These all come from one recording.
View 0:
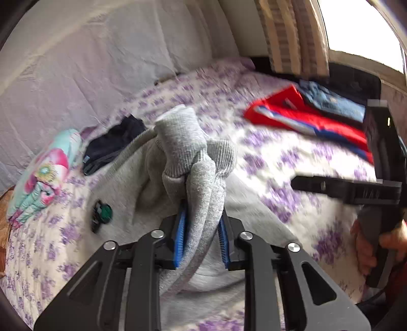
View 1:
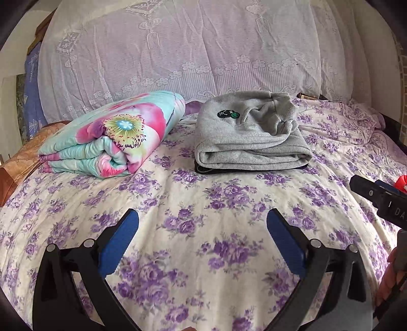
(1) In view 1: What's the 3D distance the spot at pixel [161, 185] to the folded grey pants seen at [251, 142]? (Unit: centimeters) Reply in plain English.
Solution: About 17.2 cm, straight-line.
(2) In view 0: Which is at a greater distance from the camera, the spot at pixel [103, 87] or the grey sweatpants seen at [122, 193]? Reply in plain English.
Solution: That's the spot at pixel [103, 87].
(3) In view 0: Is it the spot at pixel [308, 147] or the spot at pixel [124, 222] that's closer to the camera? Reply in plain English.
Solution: Pretty sure it's the spot at pixel [124, 222].
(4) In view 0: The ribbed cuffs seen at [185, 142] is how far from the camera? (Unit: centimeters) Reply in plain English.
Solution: 11.1 cm or so.
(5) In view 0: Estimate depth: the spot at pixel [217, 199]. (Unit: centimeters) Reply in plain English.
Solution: 9.9 cm from the camera.
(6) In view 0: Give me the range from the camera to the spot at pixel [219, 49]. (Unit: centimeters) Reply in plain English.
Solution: 71.5 cm from the camera.
